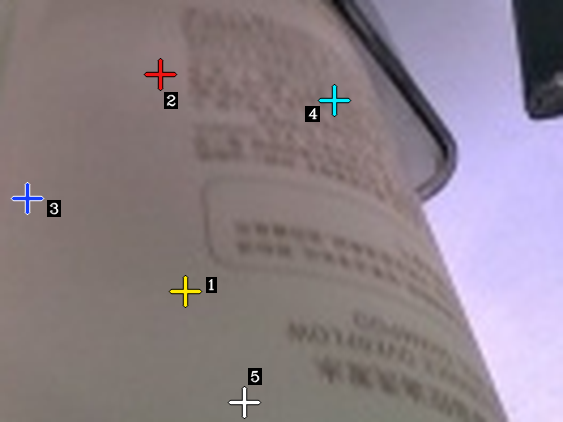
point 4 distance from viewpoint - 138 mm
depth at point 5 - 88 mm
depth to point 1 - 98 mm
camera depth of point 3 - 116 mm
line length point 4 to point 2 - 27 mm
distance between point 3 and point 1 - 30 mm
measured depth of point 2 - 128 mm
